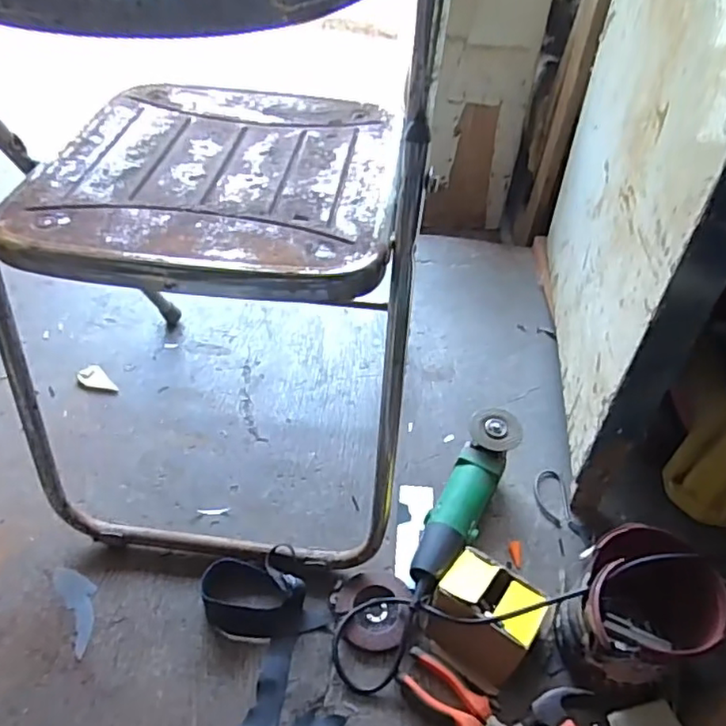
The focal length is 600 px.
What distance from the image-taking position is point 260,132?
0.70 metres

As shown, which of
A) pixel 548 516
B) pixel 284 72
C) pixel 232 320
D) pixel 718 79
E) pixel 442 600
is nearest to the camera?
pixel 718 79

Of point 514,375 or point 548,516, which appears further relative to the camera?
point 514,375

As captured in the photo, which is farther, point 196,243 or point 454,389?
point 454,389

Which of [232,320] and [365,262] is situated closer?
[365,262]

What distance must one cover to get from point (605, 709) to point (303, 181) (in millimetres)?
661

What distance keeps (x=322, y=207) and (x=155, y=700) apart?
0.56 m

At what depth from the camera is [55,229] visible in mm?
552

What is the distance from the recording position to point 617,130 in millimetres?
806

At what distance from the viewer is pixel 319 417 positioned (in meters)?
0.94

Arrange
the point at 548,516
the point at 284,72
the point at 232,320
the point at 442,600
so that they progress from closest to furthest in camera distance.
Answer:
the point at 442,600 → the point at 548,516 → the point at 232,320 → the point at 284,72

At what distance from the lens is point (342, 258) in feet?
1.75

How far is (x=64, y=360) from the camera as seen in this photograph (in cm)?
99.7

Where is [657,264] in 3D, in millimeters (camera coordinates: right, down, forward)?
(298, -99, 606)

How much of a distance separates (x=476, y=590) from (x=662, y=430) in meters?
0.39

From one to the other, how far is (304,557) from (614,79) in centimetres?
78.0

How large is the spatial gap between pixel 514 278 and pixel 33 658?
3.275 feet

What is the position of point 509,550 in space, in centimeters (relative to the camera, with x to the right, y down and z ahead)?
(19.8, 25.3, 79.2)

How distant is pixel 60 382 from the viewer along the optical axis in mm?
964

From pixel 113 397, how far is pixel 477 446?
576mm

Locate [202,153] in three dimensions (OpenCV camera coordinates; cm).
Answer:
(-17.5, -22.8, 66.7)

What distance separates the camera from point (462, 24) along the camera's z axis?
1.21 meters

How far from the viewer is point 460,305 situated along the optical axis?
1127 mm
